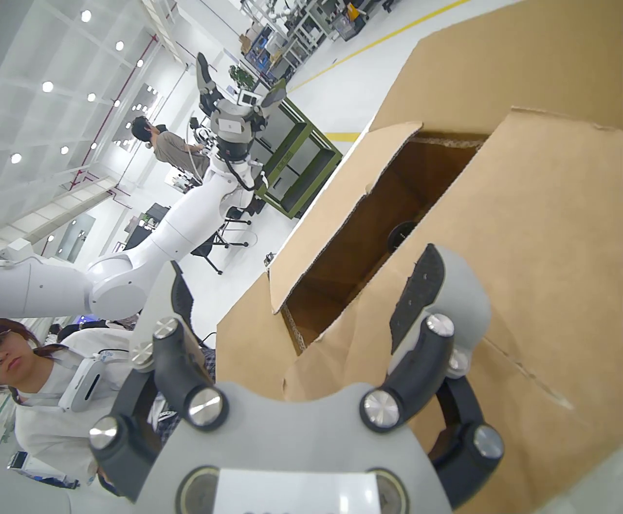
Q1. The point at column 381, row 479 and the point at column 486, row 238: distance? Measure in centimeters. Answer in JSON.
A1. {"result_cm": 13.3}

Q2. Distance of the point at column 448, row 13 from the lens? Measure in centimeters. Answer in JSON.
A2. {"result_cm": 164.2}

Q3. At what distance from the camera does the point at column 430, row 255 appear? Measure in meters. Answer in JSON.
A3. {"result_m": 0.093}

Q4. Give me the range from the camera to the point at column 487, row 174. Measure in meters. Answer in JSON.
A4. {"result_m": 0.142}

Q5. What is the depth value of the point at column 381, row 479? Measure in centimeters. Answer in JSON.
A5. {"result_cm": 4.5}

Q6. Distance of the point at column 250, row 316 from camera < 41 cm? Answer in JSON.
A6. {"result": true}

